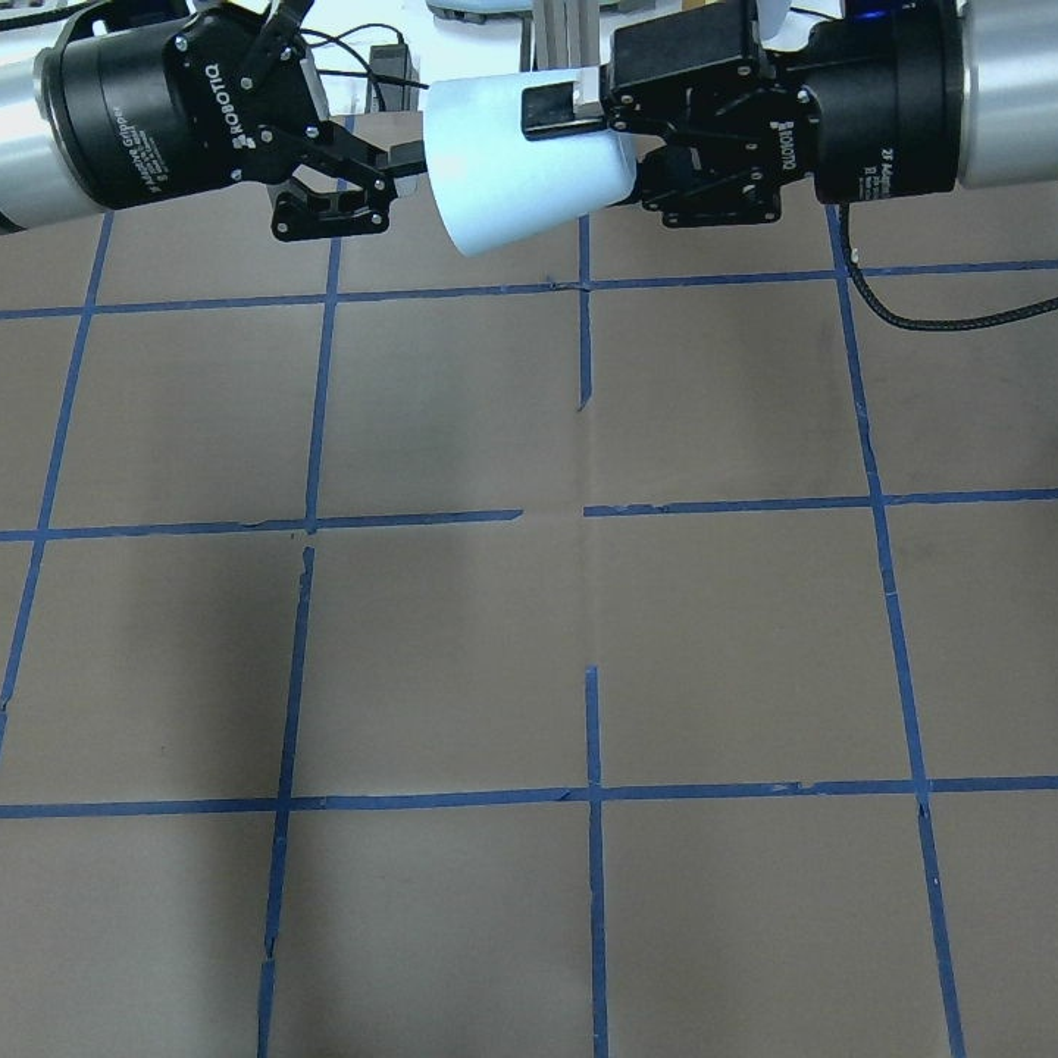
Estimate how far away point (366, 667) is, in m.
0.838
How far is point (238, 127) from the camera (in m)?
0.482
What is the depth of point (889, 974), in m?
0.722
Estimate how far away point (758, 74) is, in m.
0.409
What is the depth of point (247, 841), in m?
0.788
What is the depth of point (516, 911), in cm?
75.6
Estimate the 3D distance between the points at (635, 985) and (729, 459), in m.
0.433
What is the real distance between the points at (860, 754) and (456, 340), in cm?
51.5
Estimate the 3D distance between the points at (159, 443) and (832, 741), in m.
0.646
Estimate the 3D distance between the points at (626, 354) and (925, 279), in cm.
29.1
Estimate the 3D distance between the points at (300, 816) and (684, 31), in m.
0.626
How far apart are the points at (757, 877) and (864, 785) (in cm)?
10.8
